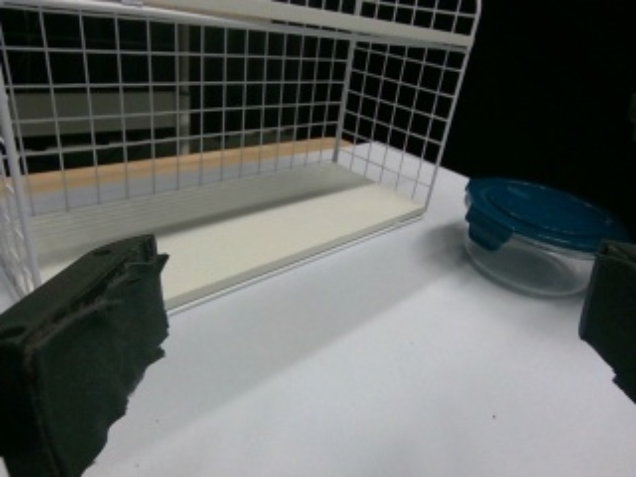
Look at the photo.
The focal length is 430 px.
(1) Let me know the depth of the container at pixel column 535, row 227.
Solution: 0.374 meters
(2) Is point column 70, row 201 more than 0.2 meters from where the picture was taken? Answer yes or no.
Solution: yes
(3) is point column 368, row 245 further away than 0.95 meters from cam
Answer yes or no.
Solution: no
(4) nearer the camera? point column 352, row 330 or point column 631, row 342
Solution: point column 631, row 342
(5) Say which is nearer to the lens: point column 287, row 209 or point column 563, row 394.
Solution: point column 563, row 394
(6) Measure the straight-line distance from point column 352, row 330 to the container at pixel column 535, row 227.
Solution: 0.193 meters
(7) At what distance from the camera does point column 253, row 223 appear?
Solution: 0.408 meters
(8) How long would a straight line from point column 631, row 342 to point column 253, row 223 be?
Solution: 0.354 meters
